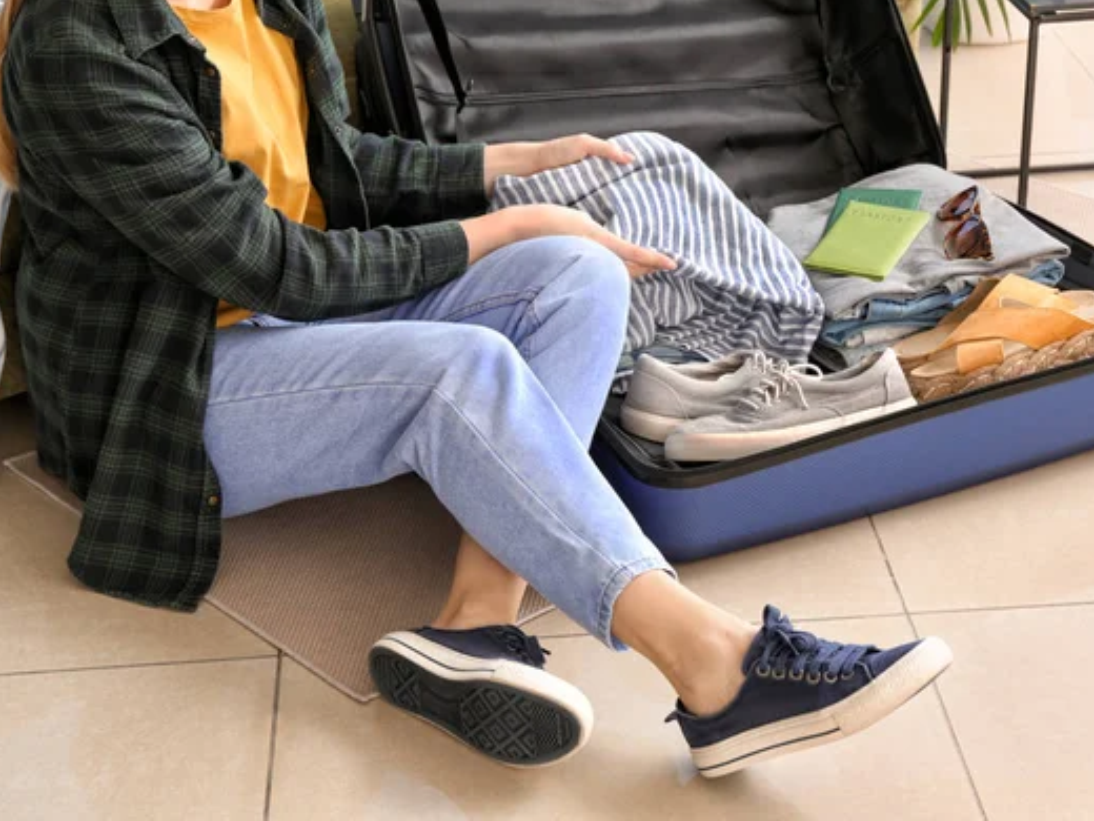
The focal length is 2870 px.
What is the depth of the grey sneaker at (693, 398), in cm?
296.5
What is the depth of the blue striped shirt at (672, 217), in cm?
310.9
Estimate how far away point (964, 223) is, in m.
3.233
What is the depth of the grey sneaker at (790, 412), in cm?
295.0
